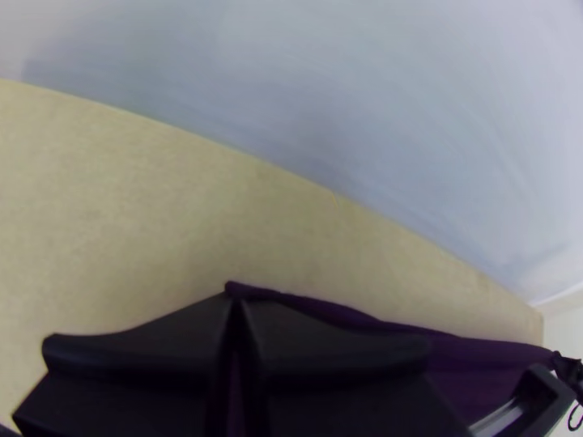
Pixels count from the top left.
[request] Can you tell if the point at (395, 209) is more than 21 cm away from the camera?
[reply] yes
[request] Can you tell if the point at (274, 78) is more than 50 cm away from the camera?
[reply] no
[request] Can you tell if the point at (125, 178) is more than 8 cm away from the camera?
[reply] yes
[request] Can you tell if the point at (467, 165) is more than 16 cm away from the camera?
[reply] yes
